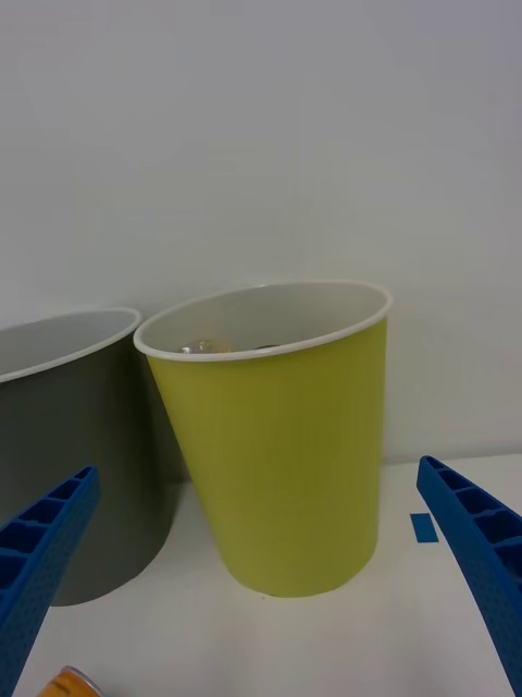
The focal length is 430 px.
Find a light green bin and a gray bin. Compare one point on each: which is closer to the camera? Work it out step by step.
Light green bin: at (284, 457), depth ≈ 29.6 cm
Gray bin: at (75, 457), depth ≈ 33.8 cm
Compare the depths: 29.6 < 33.8
Closer to the camera: light green bin
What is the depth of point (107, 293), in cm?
45.8
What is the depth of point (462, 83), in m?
0.367
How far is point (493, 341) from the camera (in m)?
0.442
